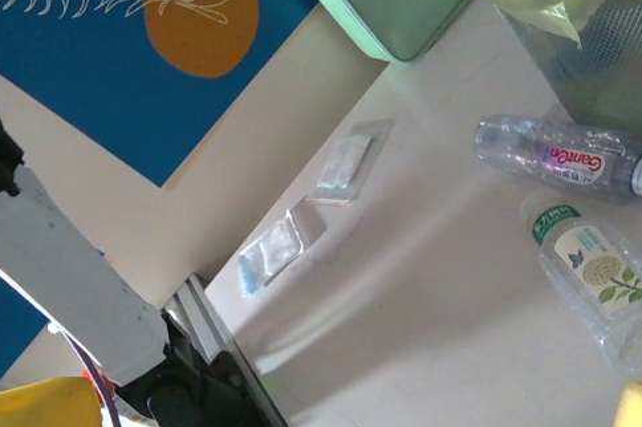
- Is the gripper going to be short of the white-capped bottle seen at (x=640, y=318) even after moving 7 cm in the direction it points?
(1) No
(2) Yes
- (2)
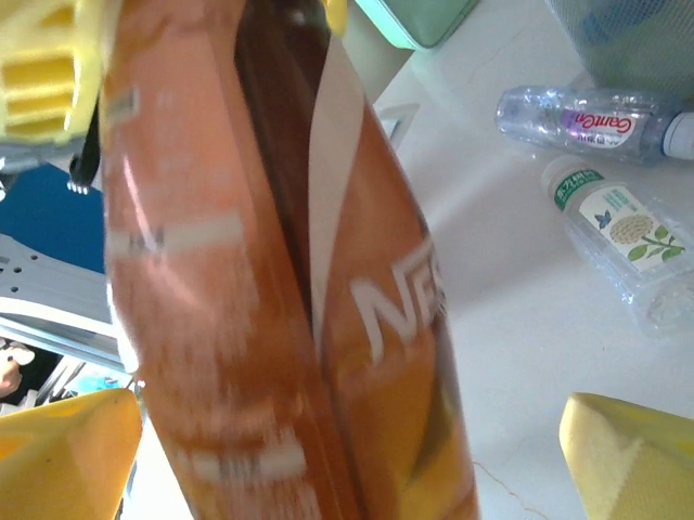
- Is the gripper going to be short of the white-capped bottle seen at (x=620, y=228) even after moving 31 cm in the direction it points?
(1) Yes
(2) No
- (2)
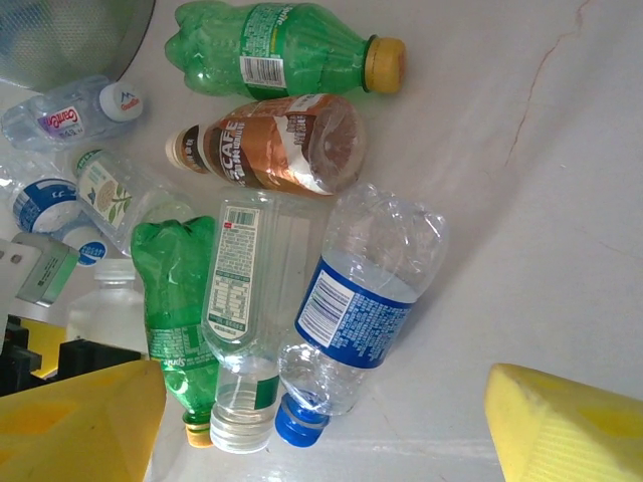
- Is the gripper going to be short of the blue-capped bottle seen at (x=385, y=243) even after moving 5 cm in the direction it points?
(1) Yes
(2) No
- (1)
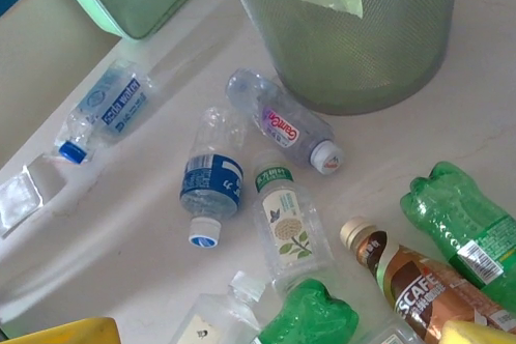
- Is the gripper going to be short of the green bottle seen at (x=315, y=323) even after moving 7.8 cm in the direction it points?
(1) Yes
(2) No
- (1)
